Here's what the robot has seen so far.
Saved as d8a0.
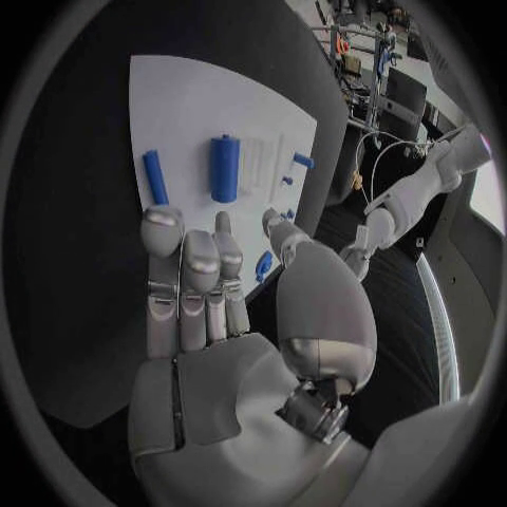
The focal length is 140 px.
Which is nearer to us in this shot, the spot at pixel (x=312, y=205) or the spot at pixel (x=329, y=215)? The spot at pixel (x=312, y=205), it seems.
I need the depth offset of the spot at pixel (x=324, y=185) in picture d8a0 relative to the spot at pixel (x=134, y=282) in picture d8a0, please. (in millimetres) Looks like 408mm.
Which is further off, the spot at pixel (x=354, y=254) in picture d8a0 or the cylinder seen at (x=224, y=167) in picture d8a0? The spot at pixel (x=354, y=254) in picture d8a0 is farther.
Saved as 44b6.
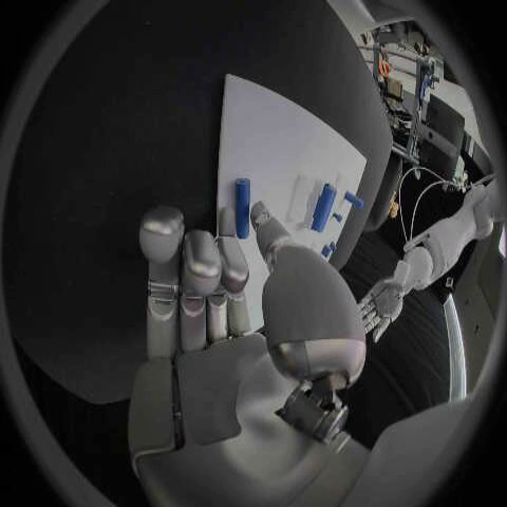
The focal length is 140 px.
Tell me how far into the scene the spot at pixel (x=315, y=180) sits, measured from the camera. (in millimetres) About 184mm.
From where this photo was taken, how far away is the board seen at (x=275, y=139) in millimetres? 122mm from the camera.
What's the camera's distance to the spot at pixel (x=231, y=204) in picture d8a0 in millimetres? 204mm.
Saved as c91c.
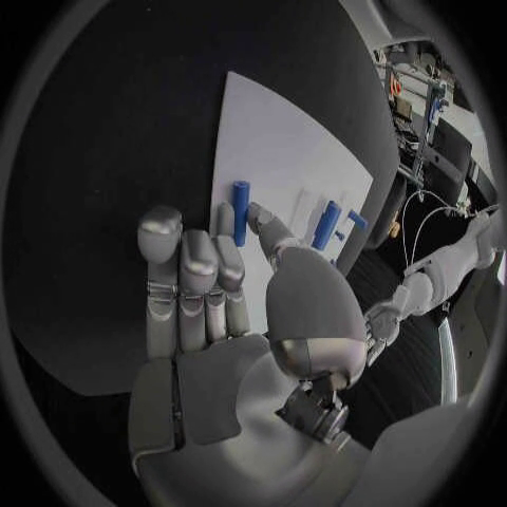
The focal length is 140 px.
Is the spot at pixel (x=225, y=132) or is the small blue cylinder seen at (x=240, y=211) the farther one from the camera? The farther one is the small blue cylinder seen at (x=240, y=211).
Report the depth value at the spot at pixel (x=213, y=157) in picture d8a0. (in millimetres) That's 139mm.
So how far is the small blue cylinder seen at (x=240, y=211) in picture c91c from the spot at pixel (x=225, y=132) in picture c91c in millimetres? ~53mm
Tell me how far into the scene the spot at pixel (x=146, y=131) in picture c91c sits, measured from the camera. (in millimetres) The spot at pixel (x=146, y=131) in picture c91c sits about 63mm away.
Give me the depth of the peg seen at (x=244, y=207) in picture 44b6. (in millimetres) Its depth is about 128mm.
